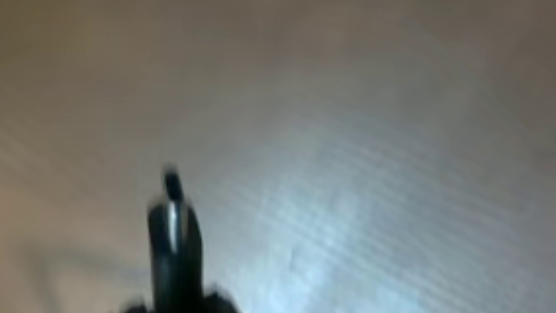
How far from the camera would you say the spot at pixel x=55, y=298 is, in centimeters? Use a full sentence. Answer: The spot at pixel x=55, y=298 is at a depth of 30.9 centimeters.
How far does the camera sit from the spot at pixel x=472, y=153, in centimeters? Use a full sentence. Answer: The depth of the spot at pixel x=472, y=153 is 22.5 centimeters.
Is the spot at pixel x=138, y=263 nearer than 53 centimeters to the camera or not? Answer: Yes.
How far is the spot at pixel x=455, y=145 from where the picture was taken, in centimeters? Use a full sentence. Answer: The depth of the spot at pixel x=455, y=145 is 22.7 centimeters.
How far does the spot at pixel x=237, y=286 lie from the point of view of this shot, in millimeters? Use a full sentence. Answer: The camera sees the spot at pixel x=237, y=286 at a depth of 266 millimeters.
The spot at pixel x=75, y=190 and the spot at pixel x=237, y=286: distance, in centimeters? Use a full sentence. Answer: distance from the spot at pixel x=75, y=190 to the spot at pixel x=237, y=286 is roughly 9.2 centimeters
